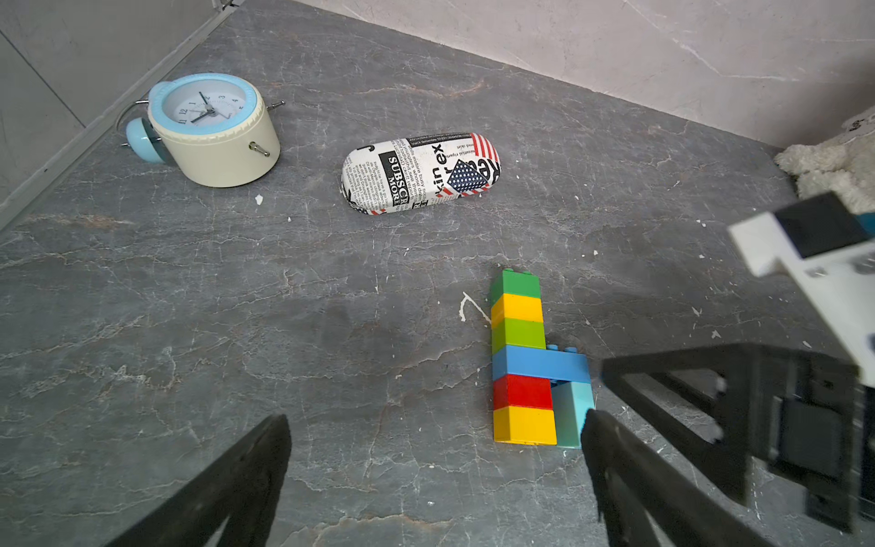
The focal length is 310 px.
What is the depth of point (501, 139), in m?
0.378
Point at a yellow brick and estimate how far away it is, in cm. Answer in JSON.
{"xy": [524, 426], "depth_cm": 19.8}
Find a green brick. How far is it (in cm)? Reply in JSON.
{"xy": [515, 331], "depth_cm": 22.8}
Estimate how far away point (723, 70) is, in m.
0.454
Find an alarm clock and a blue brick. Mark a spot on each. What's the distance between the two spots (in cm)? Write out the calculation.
Alarm clock: pixel (208, 128), depth ~ 23.5 cm
Blue brick: pixel (524, 361), depth ~ 21.8 cm
Offset across the image ~ 28.9 cm
Depth offset = 23.5 - 21.8 = 1.7 cm
Straight-line distance = sqrt(offset across the image**2 + depth offset**2) = sqrt(28.9**2 + 1.7**2) = 28.9 cm
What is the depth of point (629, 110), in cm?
47.0
